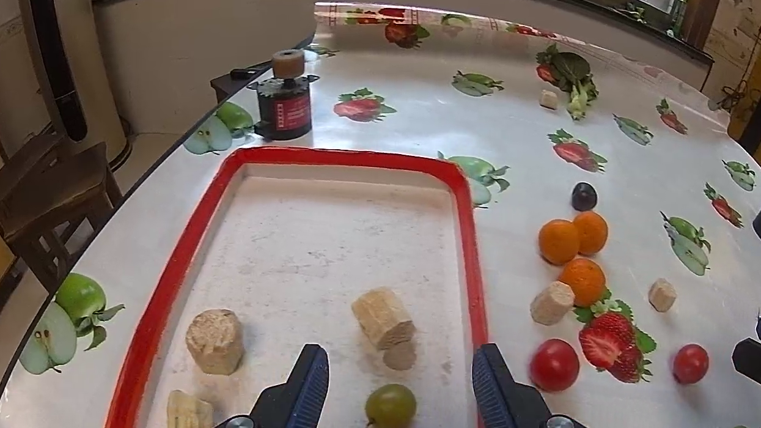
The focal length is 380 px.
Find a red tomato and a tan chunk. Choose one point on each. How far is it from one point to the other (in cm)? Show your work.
Red tomato: pixel (555, 364), depth ≈ 20.3 cm
Tan chunk: pixel (386, 323), depth ≈ 21.3 cm
Offset across the image ≈ 10.3 cm
Depth offset = 21.3 − 20.3 = 1.0 cm
Total distance = √(offset across the image² + depth offset²) = √(10.3² + 1.0²) = 10.3 cm
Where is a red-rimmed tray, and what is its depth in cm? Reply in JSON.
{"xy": [386, 215], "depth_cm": 30.4}
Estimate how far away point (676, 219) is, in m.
0.353
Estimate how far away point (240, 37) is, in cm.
127.0
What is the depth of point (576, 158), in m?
0.401
